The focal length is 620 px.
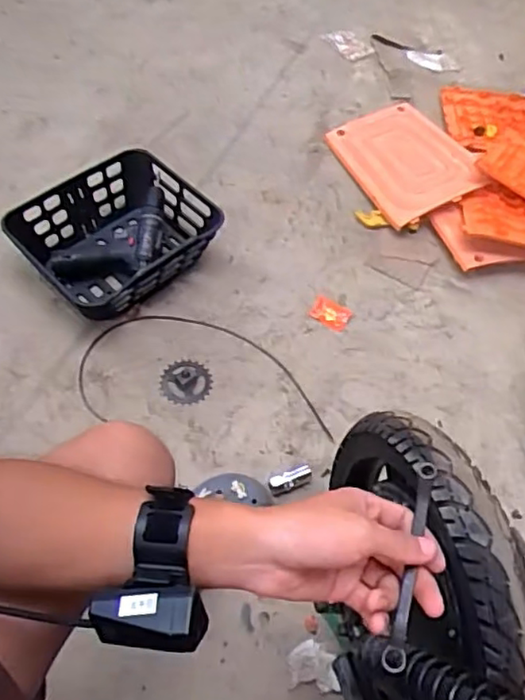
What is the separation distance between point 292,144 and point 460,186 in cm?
40.2

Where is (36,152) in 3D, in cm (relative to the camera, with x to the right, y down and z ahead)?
(-48.5, -42.4, 134.4)

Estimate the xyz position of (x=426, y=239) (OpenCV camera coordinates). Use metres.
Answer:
(0.343, -0.232, 1.302)

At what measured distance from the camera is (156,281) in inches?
44.55

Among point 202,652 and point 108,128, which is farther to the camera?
point 108,128

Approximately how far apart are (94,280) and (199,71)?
755mm

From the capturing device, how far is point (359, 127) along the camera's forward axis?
142.3 centimetres

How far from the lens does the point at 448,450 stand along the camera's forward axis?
619 mm

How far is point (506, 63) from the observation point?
1.675 meters

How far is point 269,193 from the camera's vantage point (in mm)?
1343

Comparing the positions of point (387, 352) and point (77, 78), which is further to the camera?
point (77, 78)

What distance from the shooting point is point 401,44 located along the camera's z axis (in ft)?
5.551

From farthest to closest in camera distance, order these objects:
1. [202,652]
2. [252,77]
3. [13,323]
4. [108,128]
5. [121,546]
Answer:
[252,77]
[108,128]
[13,323]
[202,652]
[121,546]

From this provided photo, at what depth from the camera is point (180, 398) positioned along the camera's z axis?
3.488 feet

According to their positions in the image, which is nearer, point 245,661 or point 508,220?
point 245,661

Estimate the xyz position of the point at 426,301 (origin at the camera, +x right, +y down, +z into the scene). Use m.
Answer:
(0.322, -0.094, 1.217)

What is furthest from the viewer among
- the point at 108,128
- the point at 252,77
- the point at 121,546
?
the point at 252,77

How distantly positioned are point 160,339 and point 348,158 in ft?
2.032

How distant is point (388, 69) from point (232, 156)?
55.9 cm

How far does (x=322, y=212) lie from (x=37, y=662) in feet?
3.401

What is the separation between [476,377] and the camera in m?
1.140

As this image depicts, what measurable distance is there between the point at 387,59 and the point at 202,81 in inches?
19.81

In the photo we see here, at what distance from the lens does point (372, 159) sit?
139.2cm
